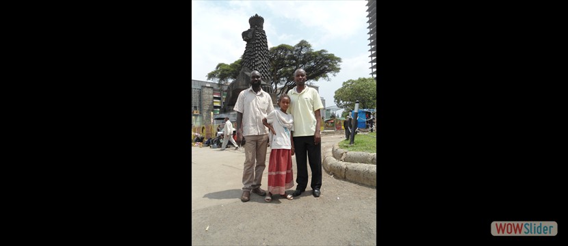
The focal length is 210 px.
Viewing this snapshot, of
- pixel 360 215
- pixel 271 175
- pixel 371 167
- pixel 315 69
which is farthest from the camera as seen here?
pixel 315 69

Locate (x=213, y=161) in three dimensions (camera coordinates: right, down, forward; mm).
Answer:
(-1816, 1001, 5566)

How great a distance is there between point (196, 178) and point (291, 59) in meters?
23.1

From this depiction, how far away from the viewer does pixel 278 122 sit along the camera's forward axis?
2.61 metres

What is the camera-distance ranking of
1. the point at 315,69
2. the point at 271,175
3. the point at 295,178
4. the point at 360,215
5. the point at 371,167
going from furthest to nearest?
the point at 315,69
the point at 295,178
the point at 371,167
the point at 271,175
the point at 360,215

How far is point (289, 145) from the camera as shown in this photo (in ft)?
8.64

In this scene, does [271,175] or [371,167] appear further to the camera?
[371,167]

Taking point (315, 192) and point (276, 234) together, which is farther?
point (315, 192)

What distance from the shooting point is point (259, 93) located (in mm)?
2840

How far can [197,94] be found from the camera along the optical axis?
3225 centimetres

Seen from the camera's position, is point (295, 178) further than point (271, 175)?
Yes

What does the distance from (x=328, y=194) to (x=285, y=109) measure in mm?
1215

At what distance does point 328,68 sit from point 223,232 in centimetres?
2569

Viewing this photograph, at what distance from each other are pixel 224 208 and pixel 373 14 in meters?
39.1

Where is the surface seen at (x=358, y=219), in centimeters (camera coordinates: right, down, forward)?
(69, 88, 197)

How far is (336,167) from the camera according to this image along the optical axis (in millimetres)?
3697

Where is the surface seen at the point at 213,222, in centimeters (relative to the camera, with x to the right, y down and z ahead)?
(-64, 90, 194)

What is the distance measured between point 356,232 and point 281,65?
24.8 m

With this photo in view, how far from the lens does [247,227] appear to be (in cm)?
182

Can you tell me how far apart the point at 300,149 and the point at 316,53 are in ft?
77.8

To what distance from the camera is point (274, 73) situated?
25266 millimetres

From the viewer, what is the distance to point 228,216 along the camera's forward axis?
80.4 inches

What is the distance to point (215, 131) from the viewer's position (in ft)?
43.4
